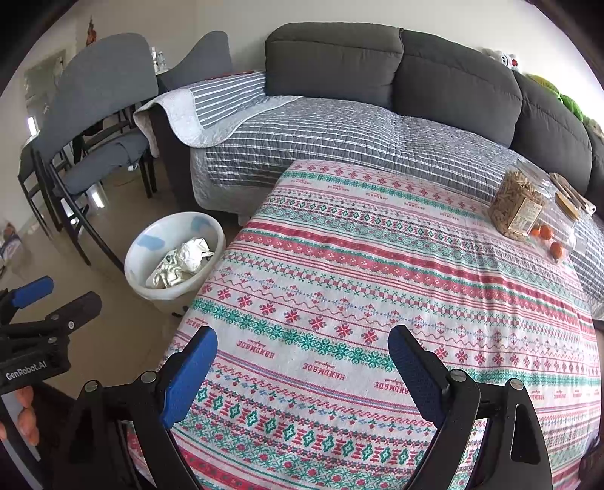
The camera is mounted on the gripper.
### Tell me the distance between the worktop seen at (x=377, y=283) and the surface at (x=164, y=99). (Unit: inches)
26.9 inches

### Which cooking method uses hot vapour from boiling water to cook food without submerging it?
steaming

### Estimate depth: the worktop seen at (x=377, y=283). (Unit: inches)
10.7 inches

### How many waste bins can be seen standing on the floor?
one

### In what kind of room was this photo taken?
a living room

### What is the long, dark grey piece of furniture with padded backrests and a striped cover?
It is a sofa.

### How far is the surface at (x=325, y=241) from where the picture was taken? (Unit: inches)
12.7 inches

